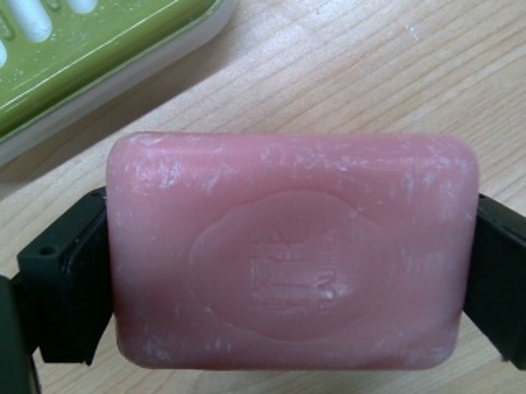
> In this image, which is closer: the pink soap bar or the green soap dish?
The pink soap bar
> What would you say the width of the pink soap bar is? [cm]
4.7cm
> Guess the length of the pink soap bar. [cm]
7.1cm
